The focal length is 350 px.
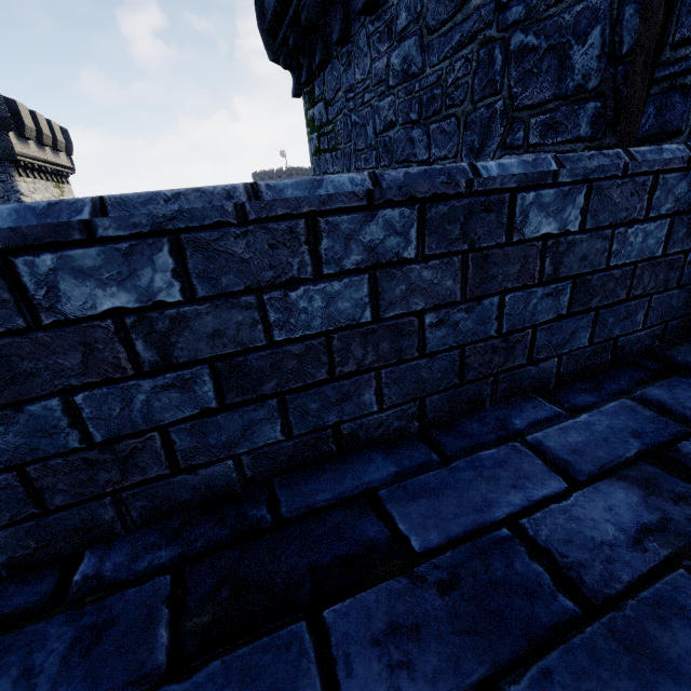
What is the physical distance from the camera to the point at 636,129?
6.60 ft

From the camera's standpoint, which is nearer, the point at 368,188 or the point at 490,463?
the point at 368,188

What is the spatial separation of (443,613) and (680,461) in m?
1.06

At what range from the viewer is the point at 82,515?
3.57 ft

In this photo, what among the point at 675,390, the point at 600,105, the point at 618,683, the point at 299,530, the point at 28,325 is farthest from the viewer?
the point at 600,105

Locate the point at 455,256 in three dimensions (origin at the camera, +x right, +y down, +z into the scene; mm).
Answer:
(394, -320, 1242)

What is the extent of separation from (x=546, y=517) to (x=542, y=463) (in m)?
0.24

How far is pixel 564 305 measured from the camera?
1530 mm

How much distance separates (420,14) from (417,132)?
1089 millimetres

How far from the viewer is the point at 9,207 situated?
81 cm

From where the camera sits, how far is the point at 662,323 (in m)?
1.85

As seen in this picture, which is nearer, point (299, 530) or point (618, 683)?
point (618, 683)

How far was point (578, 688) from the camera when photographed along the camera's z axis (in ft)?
2.29

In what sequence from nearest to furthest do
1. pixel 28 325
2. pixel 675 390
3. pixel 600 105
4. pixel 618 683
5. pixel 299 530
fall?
pixel 618 683 < pixel 28 325 < pixel 299 530 < pixel 675 390 < pixel 600 105

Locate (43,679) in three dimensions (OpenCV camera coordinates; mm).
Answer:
(-702, 777, 804)

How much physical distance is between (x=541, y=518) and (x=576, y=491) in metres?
0.18

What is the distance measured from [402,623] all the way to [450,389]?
0.85 metres

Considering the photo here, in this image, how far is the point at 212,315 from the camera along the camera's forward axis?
102cm

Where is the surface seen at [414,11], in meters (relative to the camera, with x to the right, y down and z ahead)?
(0.76, -3.70, 3.83)

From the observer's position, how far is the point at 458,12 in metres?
3.27

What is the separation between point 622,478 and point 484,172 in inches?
45.2

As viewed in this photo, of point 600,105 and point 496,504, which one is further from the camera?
point 600,105

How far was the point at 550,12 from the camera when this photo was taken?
2502 millimetres
